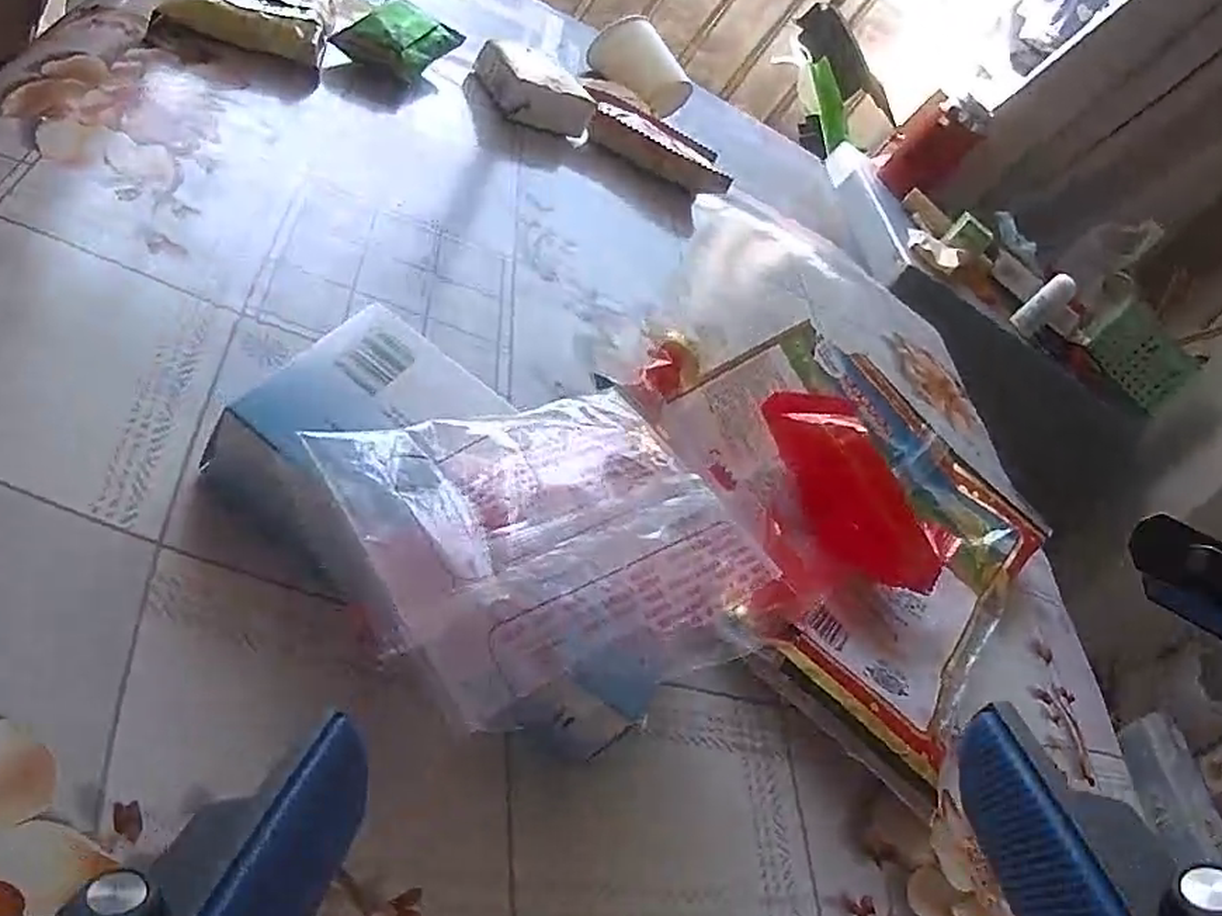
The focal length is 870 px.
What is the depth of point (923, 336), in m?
0.611
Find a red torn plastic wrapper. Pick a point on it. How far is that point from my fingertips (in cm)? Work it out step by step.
Where the fingertips would meet: pixel (664, 721), depth ≈ 13.1 cm
Red torn plastic wrapper: pixel (860, 516), depth ≈ 34.1 cm
Ahead = object depth − fingertip depth = 34.1 − 13.1 = 21.0 cm
Right of the fingertips ≈ 7.8 cm
Down from the fingertips ≈ -2.6 cm
Distance = √(ahead² + right² + down²) = √(21.0² + 7.8² + (-2.6)²) = 22.6 cm
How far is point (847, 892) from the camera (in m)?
0.238
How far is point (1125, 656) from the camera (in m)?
1.477
